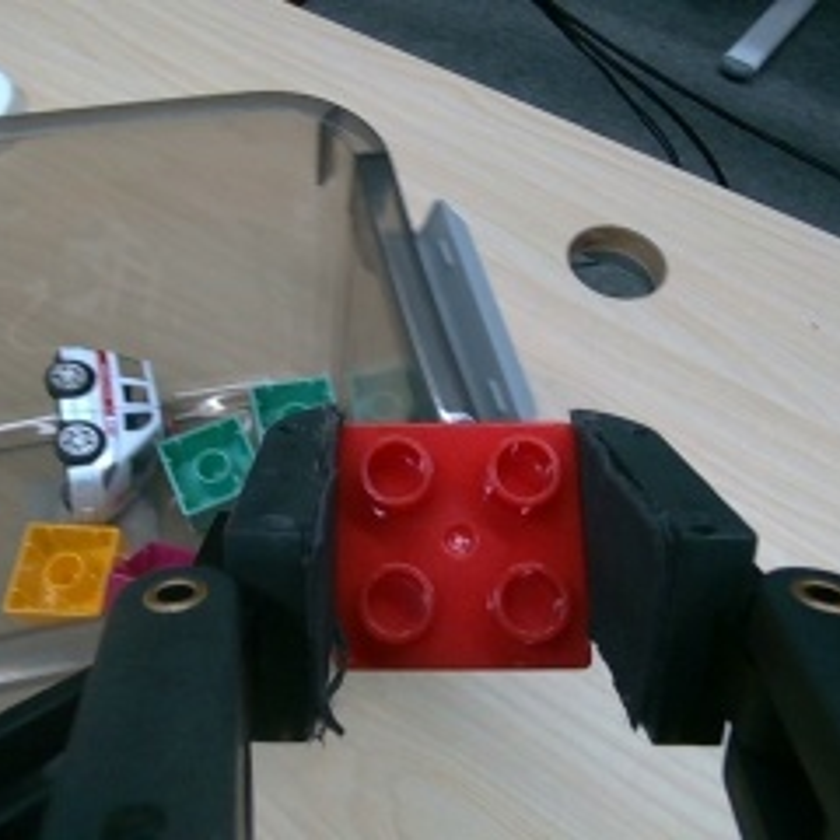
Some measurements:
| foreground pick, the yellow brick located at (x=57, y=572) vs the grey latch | the grey latch |
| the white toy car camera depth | 27.3 centimeters |
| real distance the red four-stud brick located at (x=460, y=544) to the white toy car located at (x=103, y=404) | 21.0 centimeters |
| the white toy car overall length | 5.7 centimeters |
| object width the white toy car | 3.6 centimeters |
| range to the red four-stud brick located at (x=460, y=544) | 9.6 centimeters |
